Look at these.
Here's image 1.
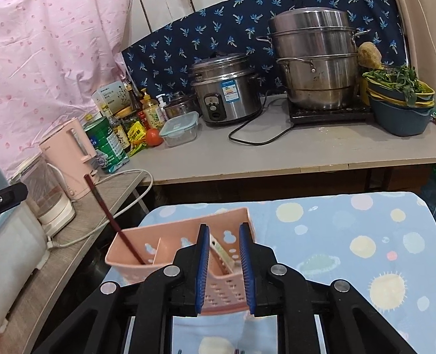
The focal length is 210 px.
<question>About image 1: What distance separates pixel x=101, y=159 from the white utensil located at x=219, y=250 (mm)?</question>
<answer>676 mm</answer>
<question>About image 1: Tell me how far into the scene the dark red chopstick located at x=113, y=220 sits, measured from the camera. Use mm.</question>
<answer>256 mm</answer>
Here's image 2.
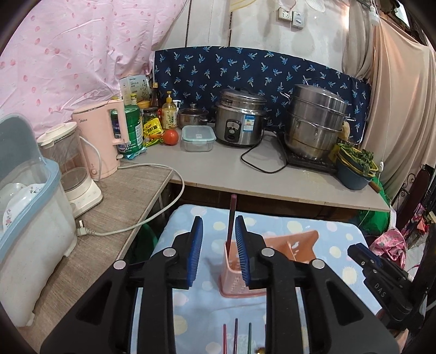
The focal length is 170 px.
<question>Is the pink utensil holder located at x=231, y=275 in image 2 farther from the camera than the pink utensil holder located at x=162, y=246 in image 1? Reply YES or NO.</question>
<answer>NO</answer>
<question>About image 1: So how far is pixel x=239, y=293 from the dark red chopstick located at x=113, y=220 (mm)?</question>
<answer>194 mm</answer>
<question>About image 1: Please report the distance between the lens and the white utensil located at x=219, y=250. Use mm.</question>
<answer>251 mm</answer>
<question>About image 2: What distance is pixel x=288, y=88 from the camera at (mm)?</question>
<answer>836 mm</answer>
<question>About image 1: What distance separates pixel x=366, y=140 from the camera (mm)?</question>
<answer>456 mm</answer>
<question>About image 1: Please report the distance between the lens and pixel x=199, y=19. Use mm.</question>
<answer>772 mm</answer>
